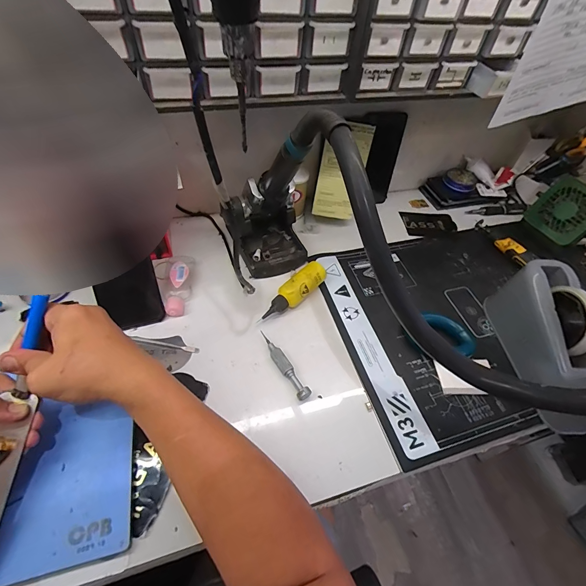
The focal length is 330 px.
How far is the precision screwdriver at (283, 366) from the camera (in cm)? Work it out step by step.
Edges: (261, 331), (306, 399)
Physical size parallel to the image plane ≈ 10.5 cm
Apparent size = √((306 − 261)² + (399 − 331)²) = 82 px
Distance from the camera = focal length × physical size ÷ apparent size = 330 × 10.5 ÷ 82 = 42.3 cm
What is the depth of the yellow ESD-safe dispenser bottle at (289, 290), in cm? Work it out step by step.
Edges: (263, 320), (321, 264)
Physical size parallel to the image plane ≈ 11.8 cm
Apparent size = √((321 − 263)² + (320 − 264)²) = 81 px
Distance from the camera = focal length × physical size ÷ apparent size = 330 × 11.8 ÷ 81 = 48.1 cm
